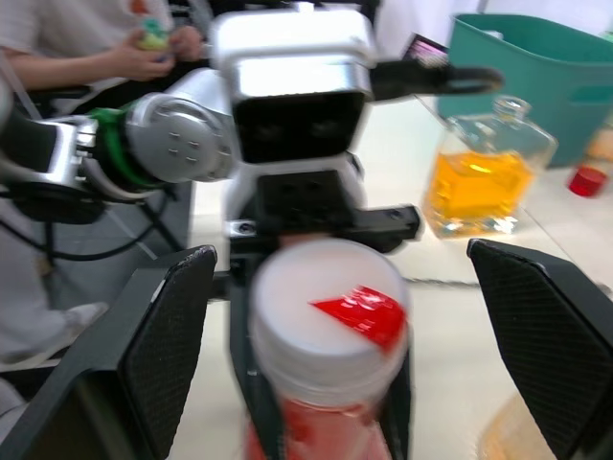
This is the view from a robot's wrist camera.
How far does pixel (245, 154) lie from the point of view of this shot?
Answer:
Around 13.1 cm.
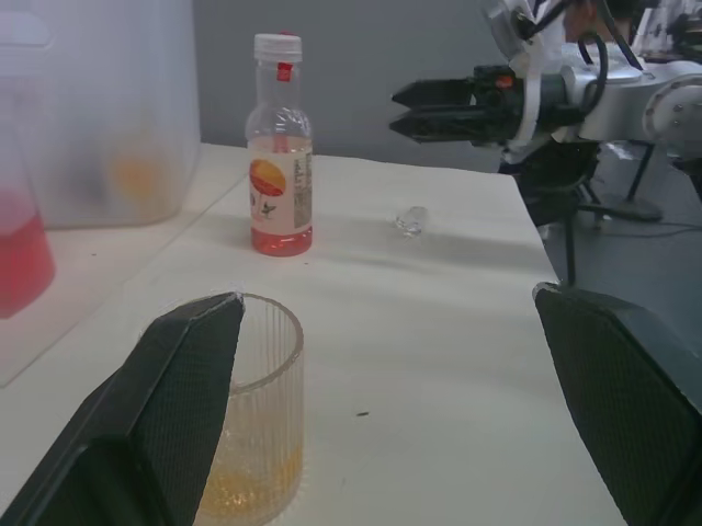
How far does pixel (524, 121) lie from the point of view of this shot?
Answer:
Around 33.8 cm.
